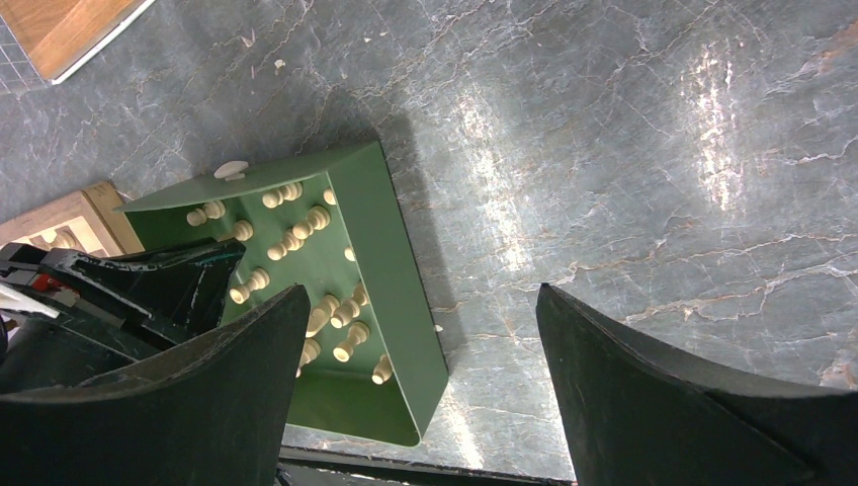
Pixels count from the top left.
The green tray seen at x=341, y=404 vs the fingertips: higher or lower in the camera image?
lower
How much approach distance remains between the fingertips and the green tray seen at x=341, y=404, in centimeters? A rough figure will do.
4 cm
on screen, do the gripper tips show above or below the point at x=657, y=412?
above
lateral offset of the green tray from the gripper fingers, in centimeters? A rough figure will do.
7 cm left
